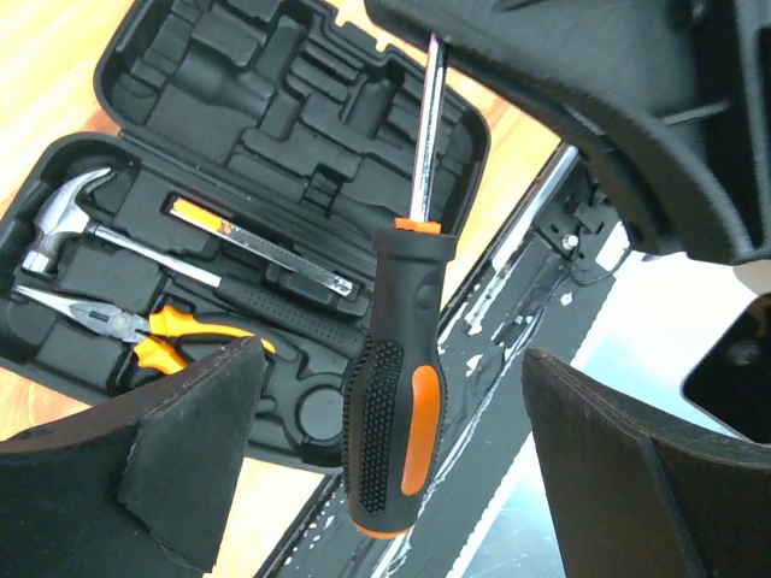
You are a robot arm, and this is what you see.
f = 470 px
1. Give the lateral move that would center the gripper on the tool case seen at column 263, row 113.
3.7 inches left
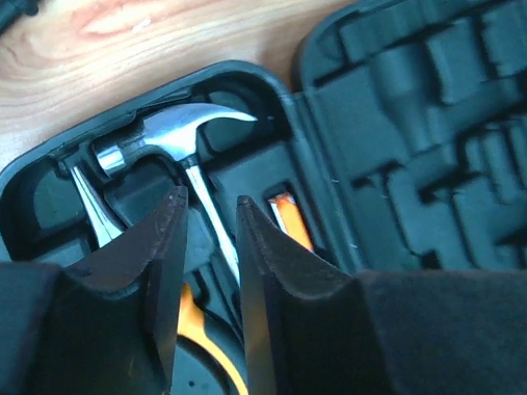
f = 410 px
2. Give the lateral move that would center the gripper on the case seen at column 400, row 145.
4.0 inches right
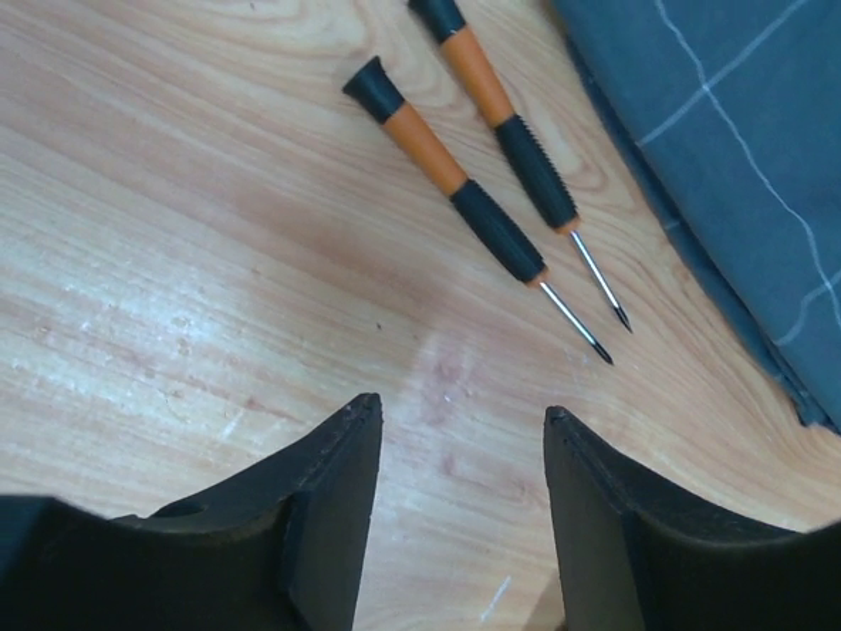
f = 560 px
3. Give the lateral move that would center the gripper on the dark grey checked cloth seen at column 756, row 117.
4.3 inches right
